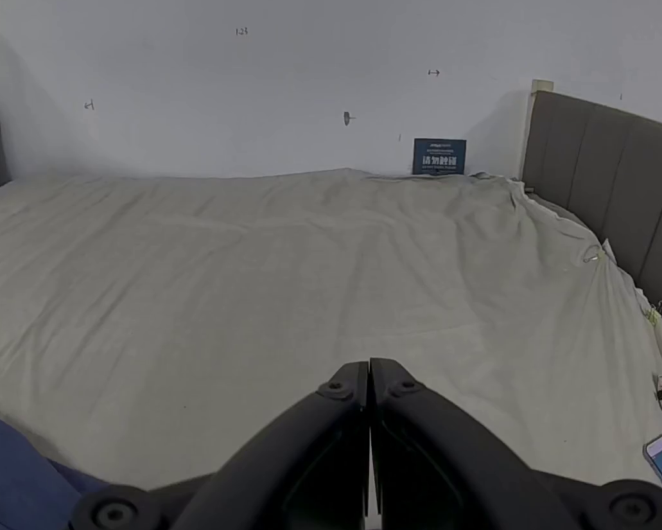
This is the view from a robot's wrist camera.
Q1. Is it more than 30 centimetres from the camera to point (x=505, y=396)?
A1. yes

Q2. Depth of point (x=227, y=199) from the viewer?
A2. Somewhere near 96.3 centimetres.

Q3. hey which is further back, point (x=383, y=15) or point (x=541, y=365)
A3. Looks like point (x=383, y=15).

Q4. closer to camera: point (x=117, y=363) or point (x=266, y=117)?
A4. Point (x=117, y=363) is nearer the lens.

